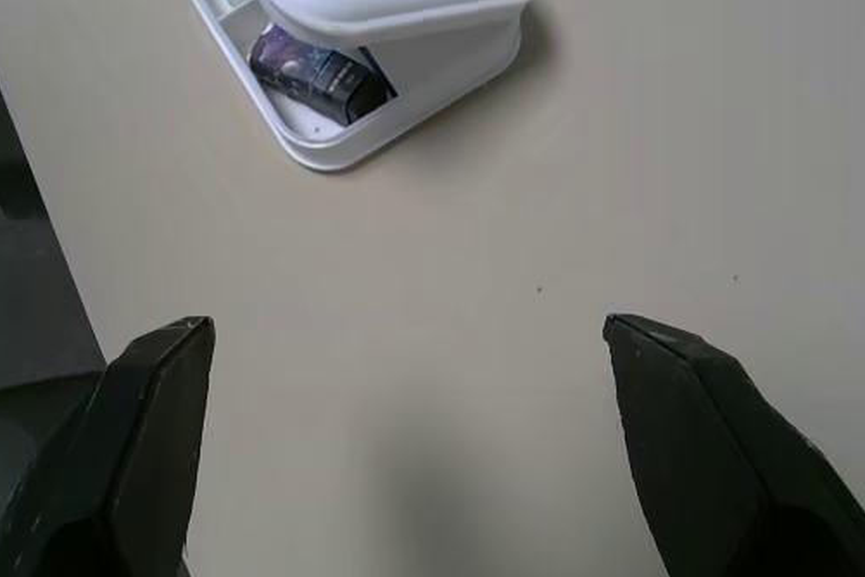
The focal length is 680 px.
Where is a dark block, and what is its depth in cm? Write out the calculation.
Position in the image: (318, 71)
Opposite edges: (255, 46), (377, 107)
Span in pixels = sqrt((377 - 255)^2 + (107 - 46)^2) = 136 px
Physical span: about 4.6 cm
Distance = focal length * physical span / span in pixels = 680 * 4.6 / 136 = 23.0 cm
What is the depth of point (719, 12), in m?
0.208
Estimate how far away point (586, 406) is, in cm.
18.7
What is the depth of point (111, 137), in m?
0.236
